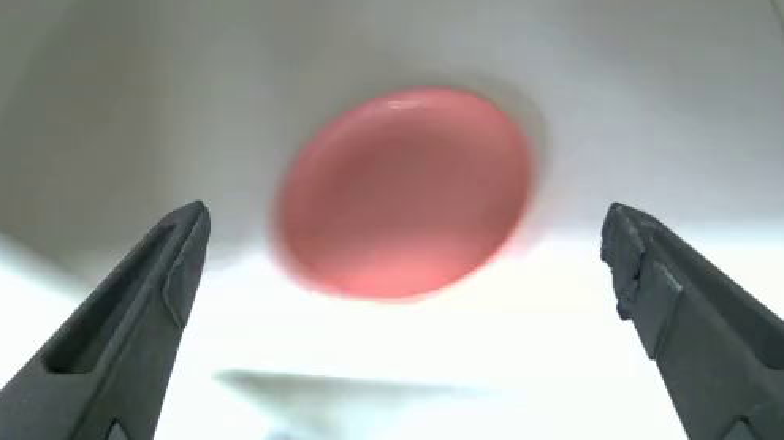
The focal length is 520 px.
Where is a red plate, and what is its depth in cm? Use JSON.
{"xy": [407, 192], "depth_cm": 32.9}
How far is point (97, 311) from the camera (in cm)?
8.6
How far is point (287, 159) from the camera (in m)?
0.377
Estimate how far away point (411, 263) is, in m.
0.308
